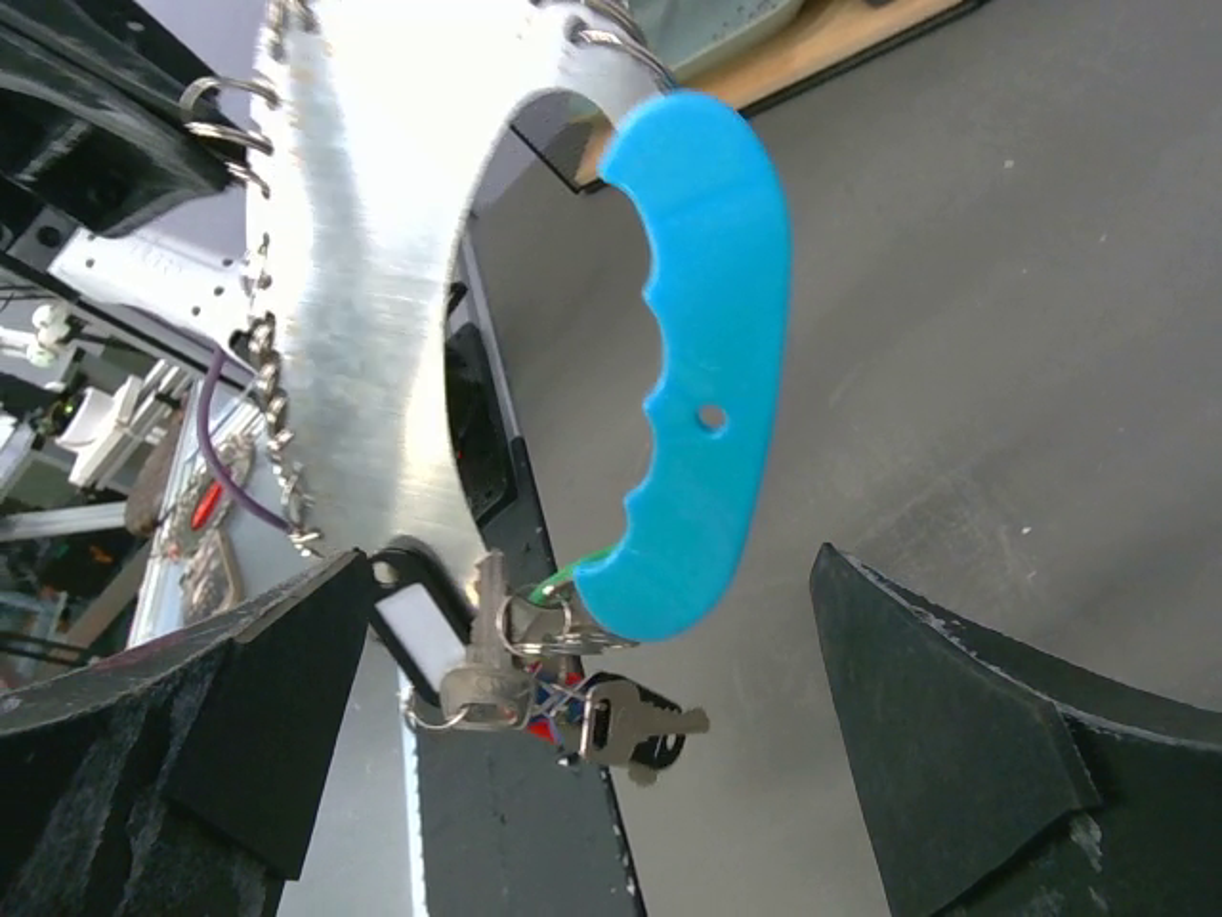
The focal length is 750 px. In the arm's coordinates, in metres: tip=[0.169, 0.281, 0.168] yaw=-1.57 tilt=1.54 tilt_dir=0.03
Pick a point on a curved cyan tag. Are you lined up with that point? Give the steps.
Curved cyan tag: pixel (697, 362)
Where the gripper would land, going straight down: (675, 615)
Error right in the image ≈ 0.034 m
Error up in the image ≈ 0.029 m
Image right, in the arm's axes = (cos(yaw), sin(yaw)) = (cos(-1.57), sin(-1.57)) = (0.001, -1.000)
Image up, in the arm's axes = (-sin(yaw), cos(yaw)) = (1.000, 0.001)
Move = error right * image right + error up * image up = 0.034 * (0.001, -1.000) + 0.029 * (1.000, 0.001) = (0.029, -0.034) m
New position = tip + move = (0.169, 0.281) + (0.029, -0.034) = (0.198, 0.247) m
Distance to move = sqrt(0.029^2 + (-0.034)^2) = 0.045 m
Lined up (within 0.02 m)? 0.045 >= 0.02, so no
